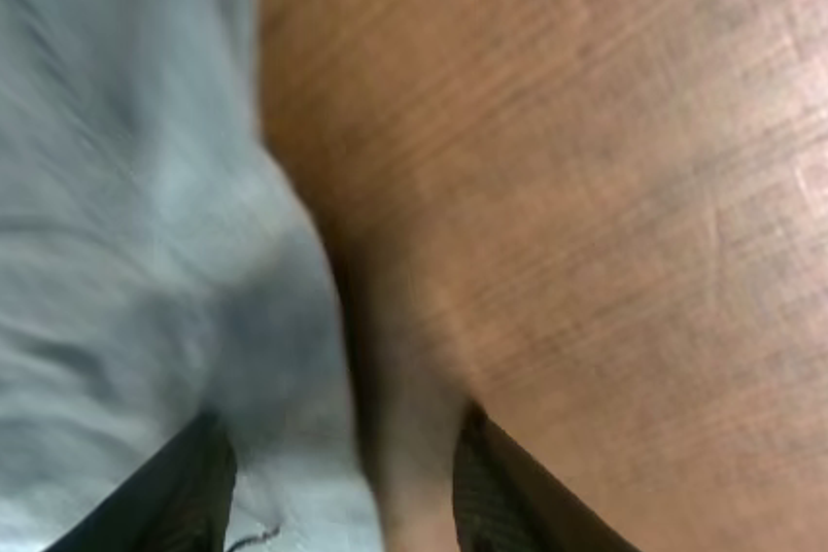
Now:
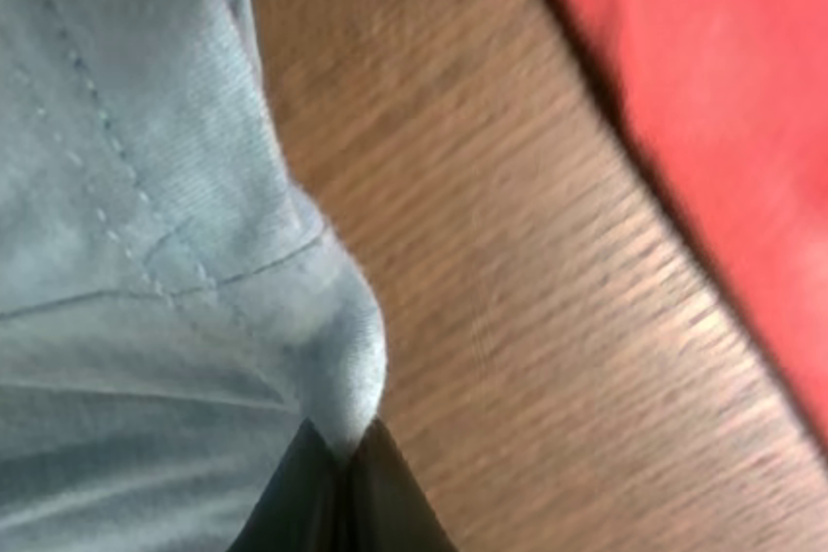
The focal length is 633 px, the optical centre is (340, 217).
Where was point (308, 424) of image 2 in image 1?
on the gripper
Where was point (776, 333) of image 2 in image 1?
out of view
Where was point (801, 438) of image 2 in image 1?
out of view
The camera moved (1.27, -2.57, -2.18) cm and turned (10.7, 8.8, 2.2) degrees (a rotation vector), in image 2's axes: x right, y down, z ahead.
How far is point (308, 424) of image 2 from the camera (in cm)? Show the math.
Same point in image 1: it moves with the camera, so can't triangulate
Depth ≈ 9.0 cm
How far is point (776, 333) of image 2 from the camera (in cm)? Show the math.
Same point in image 1: out of view, so can't triangulate
Depth ≈ 9.2 cm
